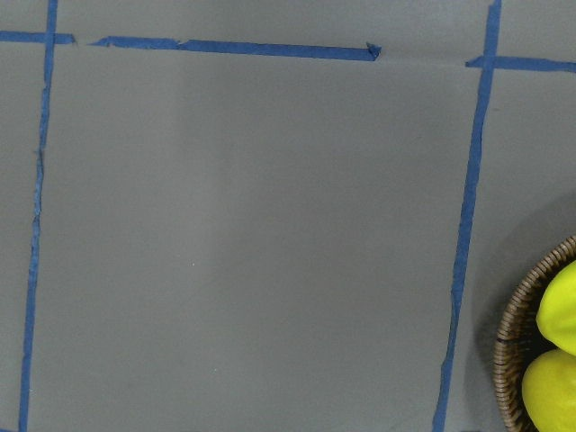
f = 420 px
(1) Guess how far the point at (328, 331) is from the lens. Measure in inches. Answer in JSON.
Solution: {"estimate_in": 14.5}
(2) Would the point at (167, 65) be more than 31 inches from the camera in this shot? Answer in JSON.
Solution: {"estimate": false}
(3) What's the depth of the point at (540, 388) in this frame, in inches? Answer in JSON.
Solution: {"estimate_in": 11.5}
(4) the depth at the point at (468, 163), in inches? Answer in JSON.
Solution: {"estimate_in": 13.5}
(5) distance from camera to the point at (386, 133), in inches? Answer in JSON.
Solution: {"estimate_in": 13.8}
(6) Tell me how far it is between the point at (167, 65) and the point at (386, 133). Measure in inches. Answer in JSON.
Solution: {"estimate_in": 8.1}
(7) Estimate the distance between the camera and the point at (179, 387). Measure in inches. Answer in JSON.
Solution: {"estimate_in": 15.4}
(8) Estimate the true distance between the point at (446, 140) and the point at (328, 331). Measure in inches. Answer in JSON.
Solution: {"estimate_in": 7.6}
